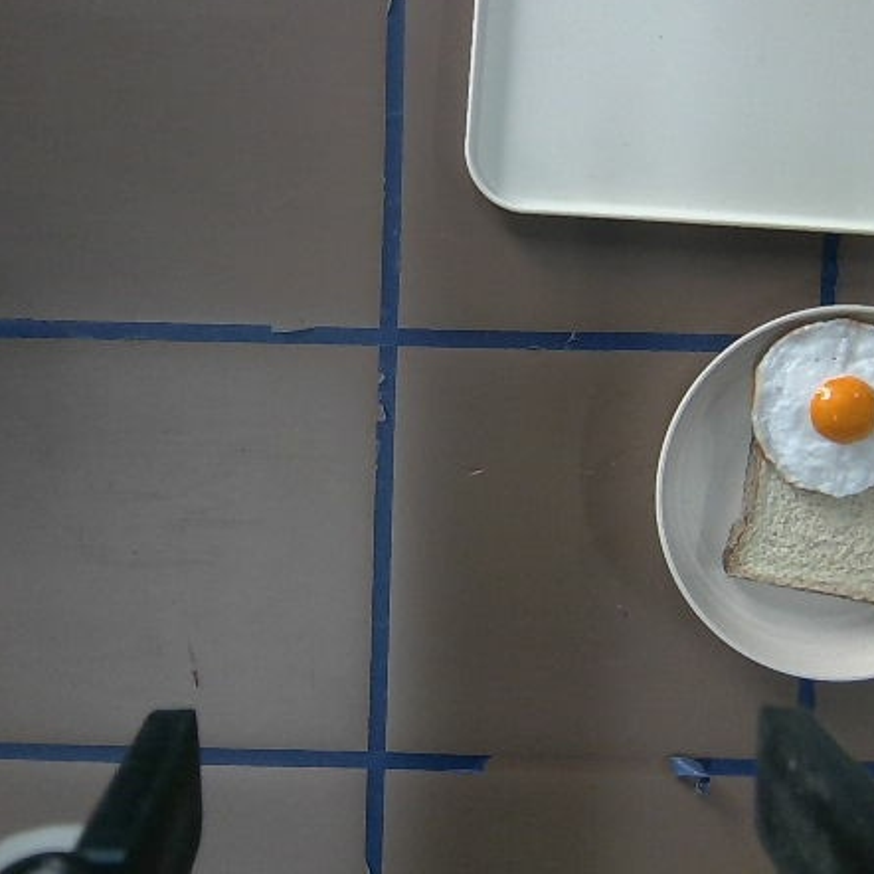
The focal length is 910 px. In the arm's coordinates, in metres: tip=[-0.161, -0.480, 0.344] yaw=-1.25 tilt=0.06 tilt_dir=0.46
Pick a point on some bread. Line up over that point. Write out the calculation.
Bread: pixel (865, 546)
Going straight down, the gripper lands at: (427, 475)
Error right in the picture ≈ 0.235 m
Error up in the picture ≈ -0.037 m
Picture right, in the arm's axes = (cos(yaw), sin(yaw)) = (cos(-1.25), sin(-1.25)) = (0.315, -0.949)
Picture up, in the arm's axes = (-sin(yaw), cos(yaw)) = (0.949, 0.315)
Move = error right × picture right + error up × picture up = 0.235 × (0.315, -0.949) + (-0.037) × (0.949, 0.315) = (0.039, -0.235) m
New position = tip + move = (-0.161, -0.480) + (0.039, -0.235) = (-0.122, -0.715) m
Length of the move = √(0.039² + (-0.235)²) = 0.238 m
Lined up already (within 0.02 m)? 0.238 ≥ 0.02, so no
